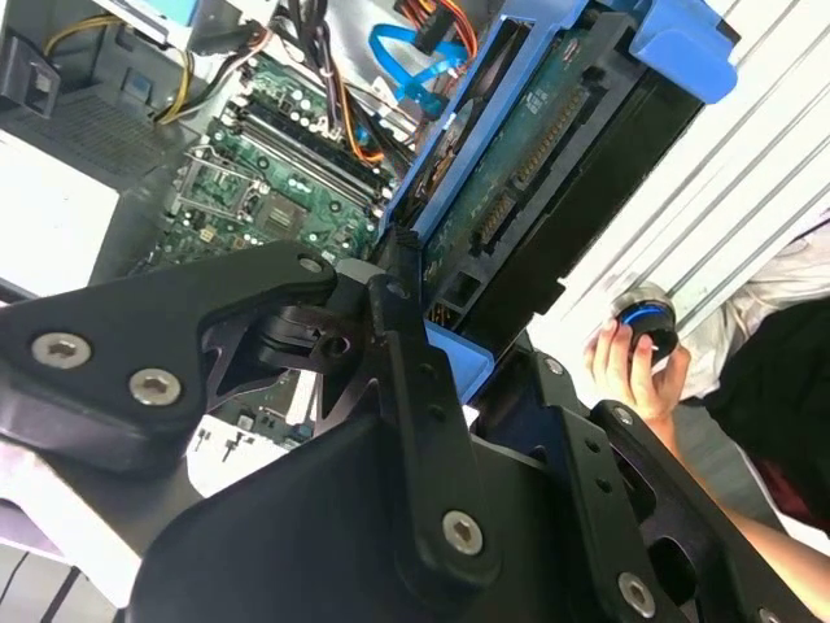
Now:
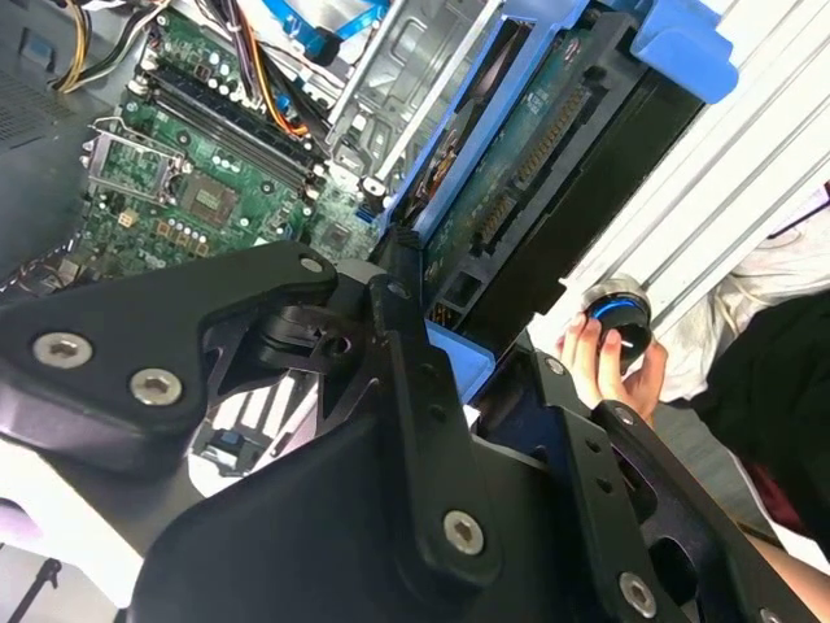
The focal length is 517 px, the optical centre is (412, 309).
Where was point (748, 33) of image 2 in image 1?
[768, 72]
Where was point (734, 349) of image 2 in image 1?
[744, 351]
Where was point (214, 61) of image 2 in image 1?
[297, 97]
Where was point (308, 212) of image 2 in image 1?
[371, 228]
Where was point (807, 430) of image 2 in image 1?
[814, 426]
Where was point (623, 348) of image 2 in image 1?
[653, 351]
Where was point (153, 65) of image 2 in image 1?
[245, 101]
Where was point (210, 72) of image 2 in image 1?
[293, 106]
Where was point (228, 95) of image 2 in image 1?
[308, 126]
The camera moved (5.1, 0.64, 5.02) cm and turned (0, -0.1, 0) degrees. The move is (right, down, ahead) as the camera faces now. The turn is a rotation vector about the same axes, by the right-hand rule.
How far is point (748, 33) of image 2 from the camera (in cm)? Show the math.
Match in image 1: (768, 72)
Lens distortion: small
Without the rotation = (768, 72) rotated by (0, 0.1, 0) degrees = (769, 72)
Parallax in y = 72 − 33 = 39 px
Pixels from centre = 72 − 309 = -237 px
Depth = (focal length × move down − pixels from centre × move ahead) / parallax = (517 × 0.64 − (-237) × 5.02) / 39 = (330.88 − (-1189.74)) / 39 = 1520.62 / 39 = 39.0 cm
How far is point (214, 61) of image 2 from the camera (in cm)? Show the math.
Match in image 1: (297, 97)
Lens distortion: small
Without the rotation = (297, 97) rotated by (0, 0.1, 0) degrees = (298, 97)
Parallax in x = 298 − 214 = 84 px
Pixels from centre = 298 − 412 = -114 px
Depth = (focal length × move right − pixels from centre × move ahead) / parallax = (517 × 5.1 − (-114) × 5.02) / 84 = (2636.7 − (-572.28)) / 84 = 3208.98 / 84 = 38.2 cm
